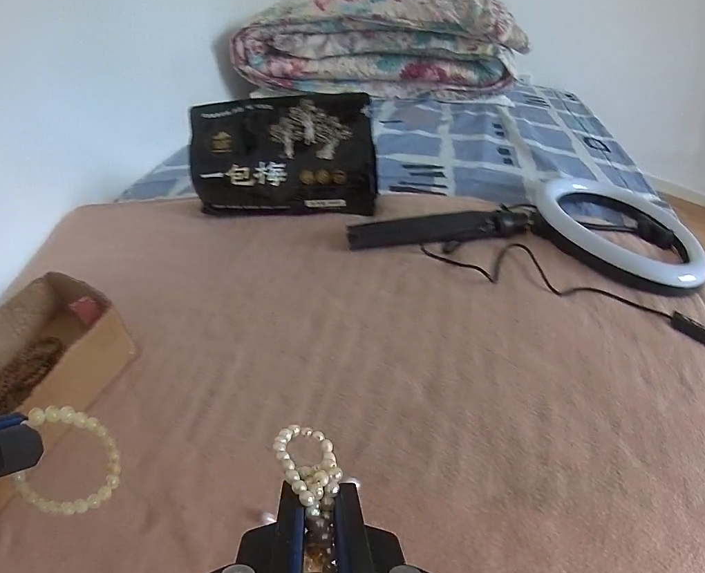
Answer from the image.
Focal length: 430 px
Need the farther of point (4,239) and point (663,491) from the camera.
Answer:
point (4,239)
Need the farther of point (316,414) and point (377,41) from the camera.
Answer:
point (377,41)
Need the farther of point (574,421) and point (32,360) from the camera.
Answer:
point (32,360)
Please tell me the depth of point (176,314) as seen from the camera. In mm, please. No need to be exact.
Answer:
406 millimeters
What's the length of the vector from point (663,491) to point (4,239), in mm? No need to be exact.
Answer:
851 millimeters
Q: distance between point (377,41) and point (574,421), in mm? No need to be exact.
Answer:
995 millimeters
